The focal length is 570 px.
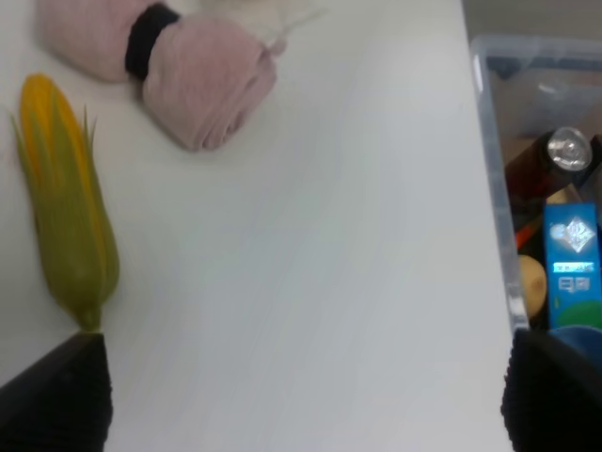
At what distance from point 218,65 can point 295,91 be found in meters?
0.111

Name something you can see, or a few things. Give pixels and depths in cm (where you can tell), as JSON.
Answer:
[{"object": "pink towel roll", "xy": [161, 62], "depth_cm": 41.1}, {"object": "clear bin", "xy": [536, 178]}]

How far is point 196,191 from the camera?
1.488 ft

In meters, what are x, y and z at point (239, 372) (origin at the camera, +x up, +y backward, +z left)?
(-0.105, -0.413, 0.046)

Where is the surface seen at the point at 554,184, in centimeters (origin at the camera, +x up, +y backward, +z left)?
(5.0, -68.4, -29.7)

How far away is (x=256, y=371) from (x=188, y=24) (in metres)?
0.251

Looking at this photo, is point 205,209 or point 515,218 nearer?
point 205,209

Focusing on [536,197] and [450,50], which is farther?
[536,197]

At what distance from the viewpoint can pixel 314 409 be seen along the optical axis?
0.413 metres

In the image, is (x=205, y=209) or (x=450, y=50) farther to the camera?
(x=450, y=50)

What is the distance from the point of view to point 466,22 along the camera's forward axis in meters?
0.574

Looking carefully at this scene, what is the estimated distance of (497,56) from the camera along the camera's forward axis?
56.6 cm

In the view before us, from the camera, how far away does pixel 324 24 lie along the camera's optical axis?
0.525m

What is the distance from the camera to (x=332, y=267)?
0.450m

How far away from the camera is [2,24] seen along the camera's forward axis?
0.474 meters

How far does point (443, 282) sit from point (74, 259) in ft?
0.906

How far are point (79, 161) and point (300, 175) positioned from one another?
0.553 feet

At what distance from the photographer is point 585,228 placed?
2.245 feet
